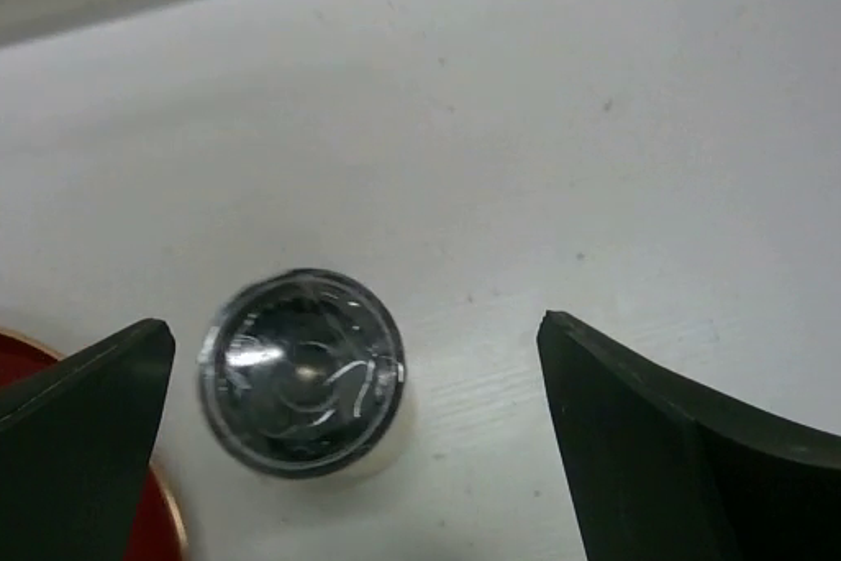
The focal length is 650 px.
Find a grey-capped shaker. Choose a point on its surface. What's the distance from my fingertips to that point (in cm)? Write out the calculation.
Where the fingertips would meet: pixel (353, 330), depth ≈ 14.9 cm
Grey-capped shaker: pixel (307, 369), depth ≈ 19.2 cm
Ahead = object depth − fingertip depth = 19.2 − 14.9 = 4.3 cm
Right of the fingertips ≈ -1.5 cm
Down from the fingertips ≈ 1.7 cm
Total distance = √(ahead² + right² + down²) = √(4.3² + (-1.5)² + 1.7²) = 4.9 cm
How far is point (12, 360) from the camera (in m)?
0.331
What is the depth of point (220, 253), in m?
0.346
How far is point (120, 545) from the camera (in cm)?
11.9
